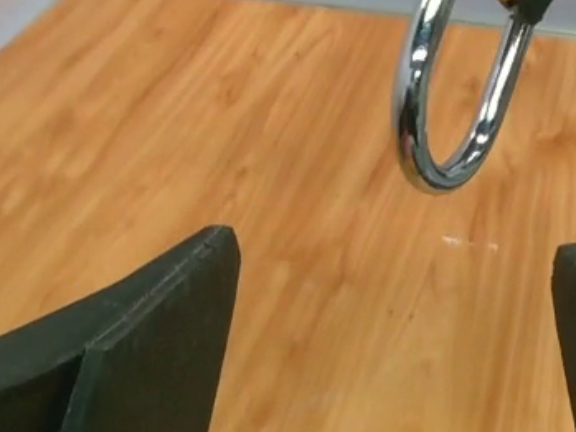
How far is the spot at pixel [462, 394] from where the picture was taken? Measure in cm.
44.9 centimeters
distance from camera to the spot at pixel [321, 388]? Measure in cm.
47.0 centimeters
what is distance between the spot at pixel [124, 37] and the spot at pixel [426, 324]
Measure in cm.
48.1 centimeters
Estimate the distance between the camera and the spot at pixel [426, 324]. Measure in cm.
48.8 centimeters
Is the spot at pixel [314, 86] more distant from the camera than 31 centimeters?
Yes
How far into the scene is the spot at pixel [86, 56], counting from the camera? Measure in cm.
77.1 centimeters
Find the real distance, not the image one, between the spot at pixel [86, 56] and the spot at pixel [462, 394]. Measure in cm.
53.2 centimeters
